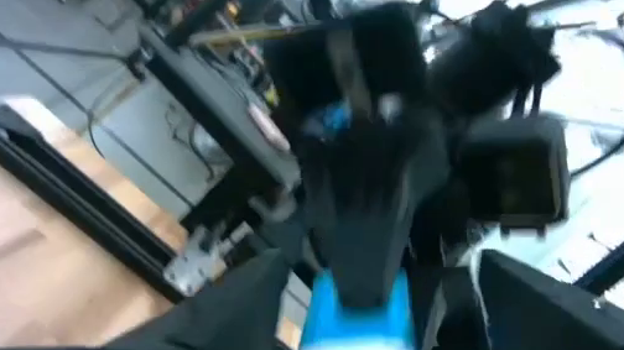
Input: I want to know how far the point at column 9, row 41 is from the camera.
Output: It's about 101.2 inches away.
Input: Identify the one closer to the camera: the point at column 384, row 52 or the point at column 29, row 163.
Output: The point at column 384, row 52, by the look of it.
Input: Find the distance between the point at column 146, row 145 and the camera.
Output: The point at column 146, row 145 sits about 114.4 inches away.
